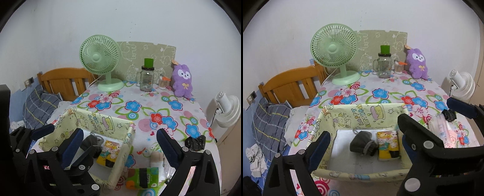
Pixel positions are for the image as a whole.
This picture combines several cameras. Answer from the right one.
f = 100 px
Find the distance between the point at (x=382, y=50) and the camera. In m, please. ~0.455 m
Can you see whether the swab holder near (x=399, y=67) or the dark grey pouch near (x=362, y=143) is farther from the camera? the swab holder
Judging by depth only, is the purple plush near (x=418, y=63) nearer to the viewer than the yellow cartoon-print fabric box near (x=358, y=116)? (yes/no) no
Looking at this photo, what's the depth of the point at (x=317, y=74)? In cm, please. ~61.3 cm
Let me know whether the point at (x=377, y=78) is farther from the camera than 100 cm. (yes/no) no
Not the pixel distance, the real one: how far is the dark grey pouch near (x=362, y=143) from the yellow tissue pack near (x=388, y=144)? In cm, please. ~5.7 cm
